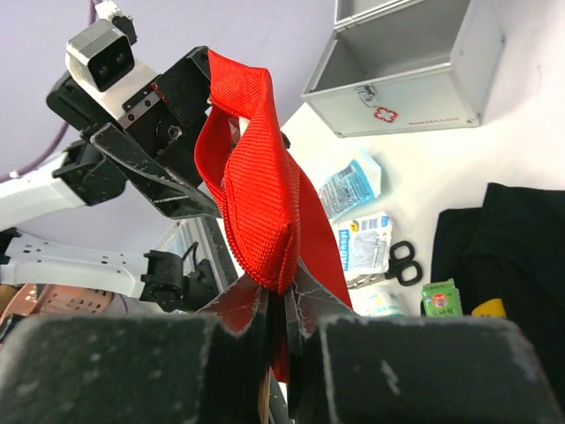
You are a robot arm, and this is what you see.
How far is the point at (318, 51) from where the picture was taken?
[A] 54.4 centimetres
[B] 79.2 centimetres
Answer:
B
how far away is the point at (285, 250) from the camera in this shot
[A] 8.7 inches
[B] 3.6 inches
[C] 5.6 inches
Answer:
B
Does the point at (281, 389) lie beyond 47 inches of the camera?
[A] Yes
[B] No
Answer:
B
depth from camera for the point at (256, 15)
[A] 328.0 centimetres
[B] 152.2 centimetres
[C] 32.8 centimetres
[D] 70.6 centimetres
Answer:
D
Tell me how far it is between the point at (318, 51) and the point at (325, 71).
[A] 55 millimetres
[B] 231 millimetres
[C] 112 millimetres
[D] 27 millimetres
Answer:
B
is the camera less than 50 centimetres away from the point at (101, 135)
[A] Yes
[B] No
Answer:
A
